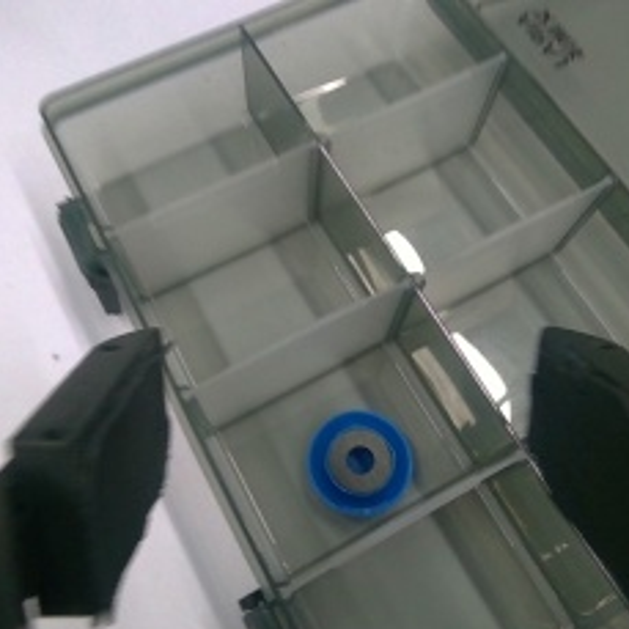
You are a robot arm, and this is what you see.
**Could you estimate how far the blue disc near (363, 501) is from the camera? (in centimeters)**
About 16.4 centimeters.

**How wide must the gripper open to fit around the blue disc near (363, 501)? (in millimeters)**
About 28 millimeters.

